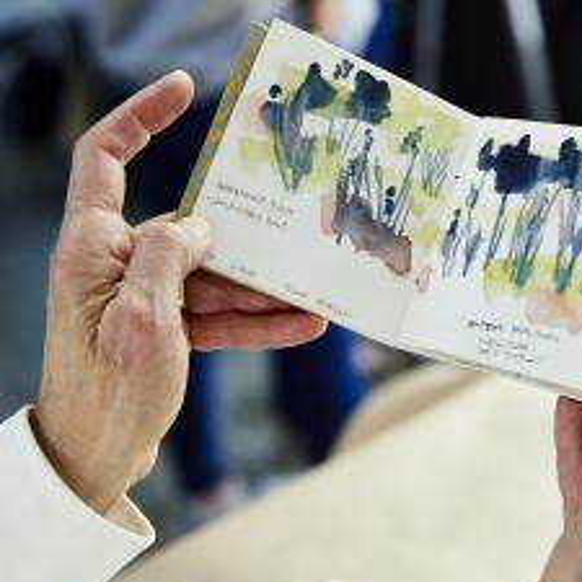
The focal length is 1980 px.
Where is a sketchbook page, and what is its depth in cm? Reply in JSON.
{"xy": [329, 182], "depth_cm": 79.0}
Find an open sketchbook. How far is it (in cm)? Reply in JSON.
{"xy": [446, 218], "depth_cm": 78.1}
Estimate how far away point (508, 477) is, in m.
0.933
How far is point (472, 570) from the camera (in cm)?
86.3
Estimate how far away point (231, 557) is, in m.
0.883
